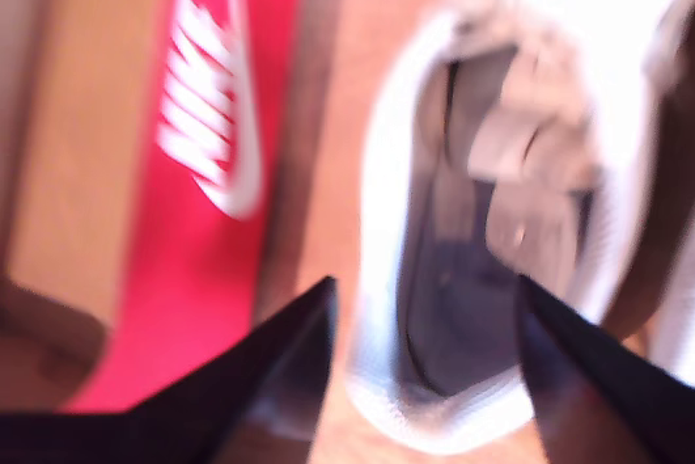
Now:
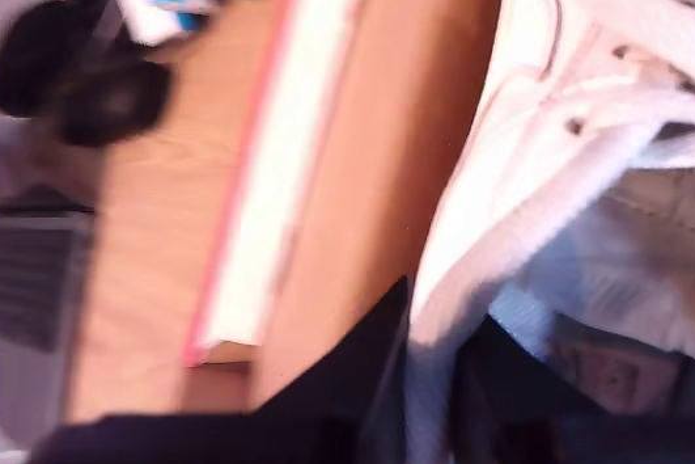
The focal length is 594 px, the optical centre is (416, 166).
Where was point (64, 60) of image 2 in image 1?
out of view
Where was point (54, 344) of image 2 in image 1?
out of view
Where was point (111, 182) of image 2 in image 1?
out of view
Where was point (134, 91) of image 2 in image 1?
out of view
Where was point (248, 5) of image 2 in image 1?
out of view
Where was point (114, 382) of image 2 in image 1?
out of view
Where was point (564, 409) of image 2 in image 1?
on the gripper
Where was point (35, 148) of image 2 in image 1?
out of view
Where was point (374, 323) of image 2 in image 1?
on the gripper
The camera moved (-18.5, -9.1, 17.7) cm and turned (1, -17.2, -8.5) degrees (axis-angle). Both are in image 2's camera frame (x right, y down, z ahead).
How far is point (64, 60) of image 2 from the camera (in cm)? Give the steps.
Match in image 1: out of view, so can't triangulate
Estimated depth ≈ 62.6 cm
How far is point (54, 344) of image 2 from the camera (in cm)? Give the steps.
Match in image 1: out of view, so can't triangulate
Estimated depth ≈ 55.9 cm
